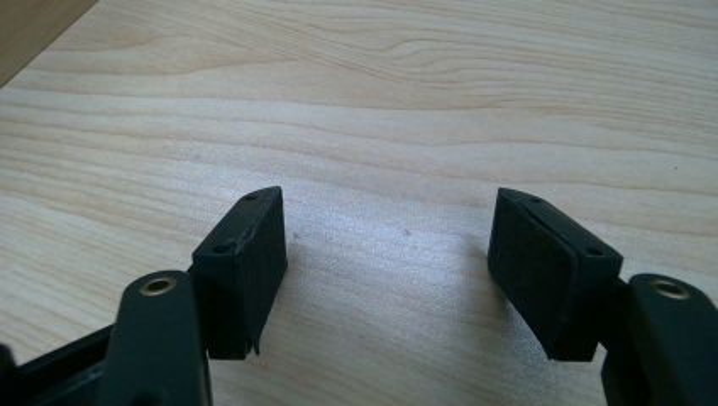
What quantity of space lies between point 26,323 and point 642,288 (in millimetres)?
142

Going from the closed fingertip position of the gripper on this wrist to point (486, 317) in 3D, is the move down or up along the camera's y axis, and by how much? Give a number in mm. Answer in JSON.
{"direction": "down", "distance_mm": 24}

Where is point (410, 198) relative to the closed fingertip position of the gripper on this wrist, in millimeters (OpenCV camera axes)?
(8, -8, 5)

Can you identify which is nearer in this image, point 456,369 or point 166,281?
point 166,281

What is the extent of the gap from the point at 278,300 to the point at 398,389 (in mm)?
39

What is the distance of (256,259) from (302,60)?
0.337ft

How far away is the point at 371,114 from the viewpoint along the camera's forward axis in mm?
134

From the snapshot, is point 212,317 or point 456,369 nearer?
point 212,317

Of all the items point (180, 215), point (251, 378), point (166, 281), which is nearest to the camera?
point (166, 281)

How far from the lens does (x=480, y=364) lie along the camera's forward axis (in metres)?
0.09

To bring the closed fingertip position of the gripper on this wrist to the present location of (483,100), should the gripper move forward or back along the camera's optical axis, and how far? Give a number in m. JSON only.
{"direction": "forward", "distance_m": 0.025}

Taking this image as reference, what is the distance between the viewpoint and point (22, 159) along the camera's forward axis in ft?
0.40

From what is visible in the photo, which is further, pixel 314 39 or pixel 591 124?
pixel 314 39

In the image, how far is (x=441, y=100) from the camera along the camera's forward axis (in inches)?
5.41

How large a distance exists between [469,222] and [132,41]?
15.4cm

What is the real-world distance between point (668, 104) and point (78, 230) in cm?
20.9

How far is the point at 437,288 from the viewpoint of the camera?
103mm

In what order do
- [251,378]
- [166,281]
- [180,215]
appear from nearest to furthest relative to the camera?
[166,281]
[251,378]
[180,215]

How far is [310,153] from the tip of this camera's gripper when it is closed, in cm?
3.7

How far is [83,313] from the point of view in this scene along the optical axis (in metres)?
0.10

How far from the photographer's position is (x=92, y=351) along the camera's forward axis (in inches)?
2.37

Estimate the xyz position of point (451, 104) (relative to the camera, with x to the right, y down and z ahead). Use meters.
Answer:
(0.034, -0.037, 0.137)

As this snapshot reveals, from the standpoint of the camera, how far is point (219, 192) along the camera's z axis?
0.12m

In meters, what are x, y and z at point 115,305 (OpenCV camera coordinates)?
(-0.066, 0.028, 0.100)

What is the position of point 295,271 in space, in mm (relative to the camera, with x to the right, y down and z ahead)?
(-18, 20, 105)

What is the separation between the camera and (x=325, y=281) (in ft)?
0.34
